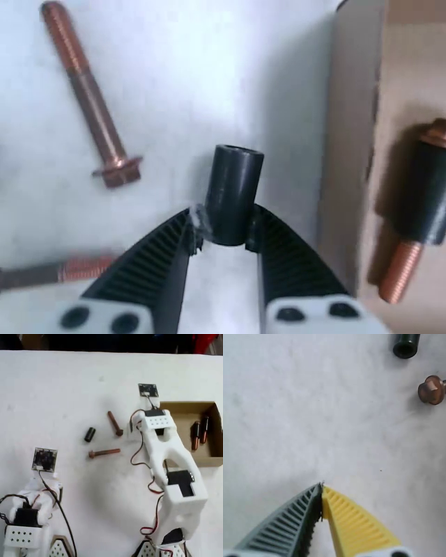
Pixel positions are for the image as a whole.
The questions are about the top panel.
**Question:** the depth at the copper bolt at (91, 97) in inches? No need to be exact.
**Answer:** 5 in

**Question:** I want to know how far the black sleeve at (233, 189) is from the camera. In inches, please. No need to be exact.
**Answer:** 4 in

